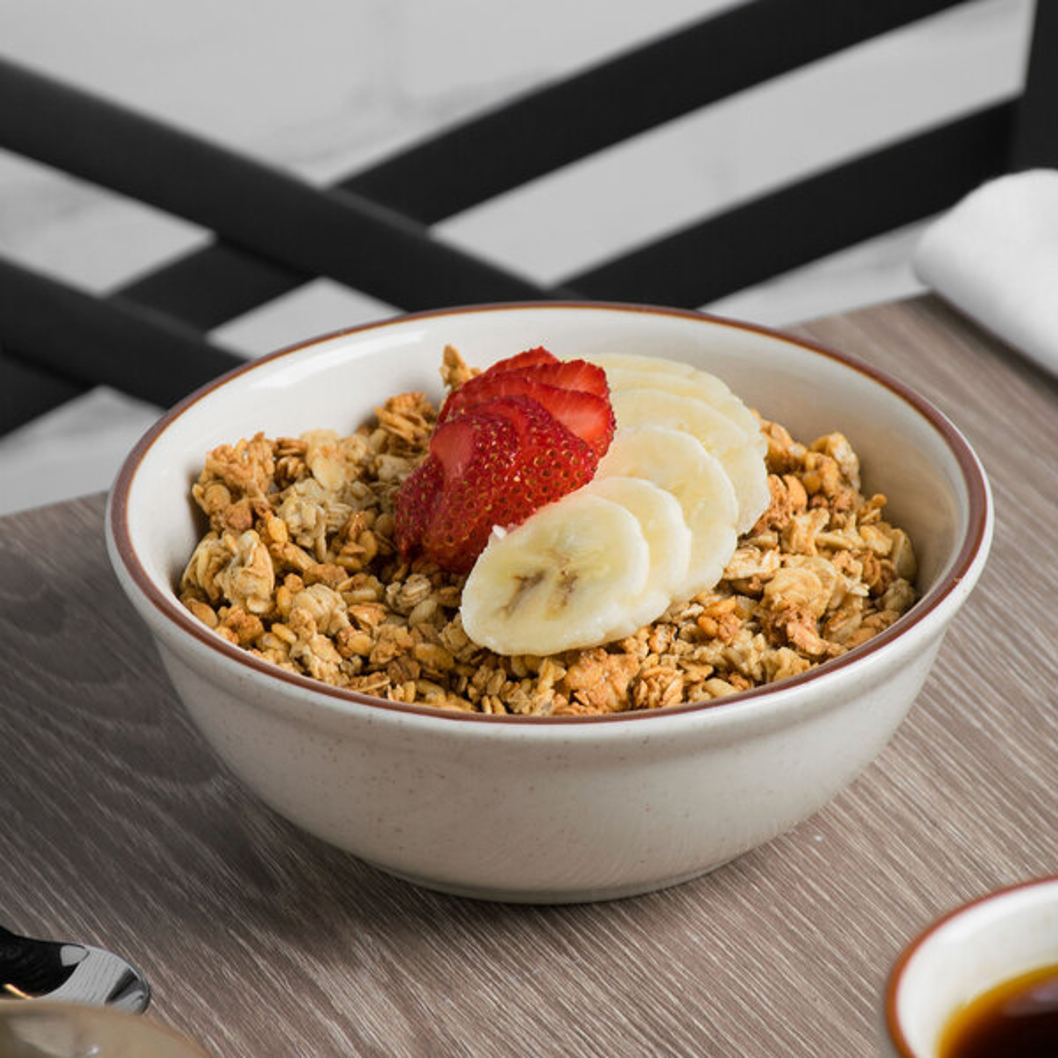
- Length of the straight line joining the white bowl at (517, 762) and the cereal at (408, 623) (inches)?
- 2.4 in.
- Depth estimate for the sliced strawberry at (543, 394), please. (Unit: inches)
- 20.1 in.
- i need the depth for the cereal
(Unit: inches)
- 19.7 in.
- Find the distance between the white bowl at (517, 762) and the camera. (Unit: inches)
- 17.7 in.
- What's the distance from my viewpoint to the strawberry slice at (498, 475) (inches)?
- 19.6 in.
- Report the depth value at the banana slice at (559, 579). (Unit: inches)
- 19.2 in.
